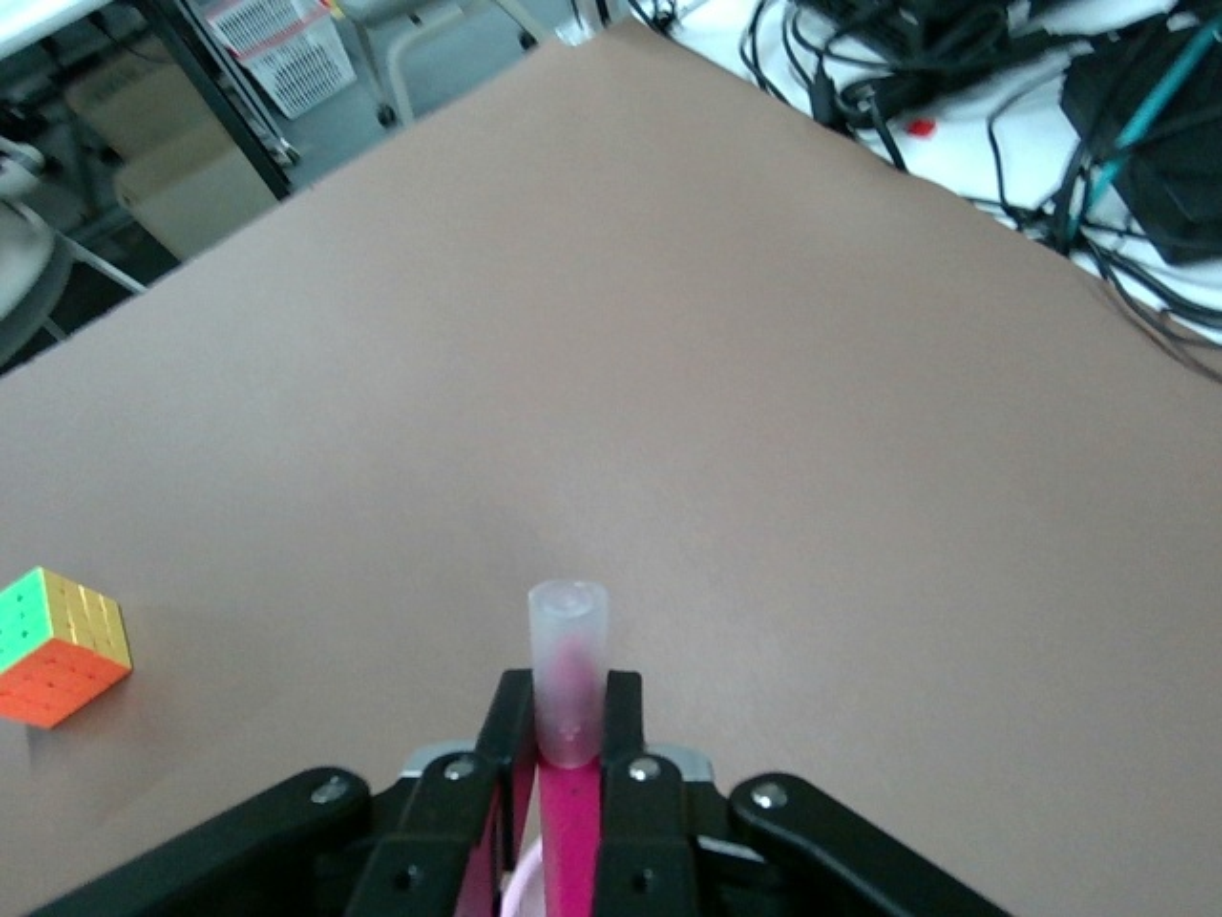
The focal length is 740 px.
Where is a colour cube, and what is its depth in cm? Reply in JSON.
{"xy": [62, 644], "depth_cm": 42.1}
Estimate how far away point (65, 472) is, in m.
0.583
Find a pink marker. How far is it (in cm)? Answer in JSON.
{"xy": [568, 673], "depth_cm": 14.4}
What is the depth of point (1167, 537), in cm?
34.8
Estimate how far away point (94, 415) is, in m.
0.613
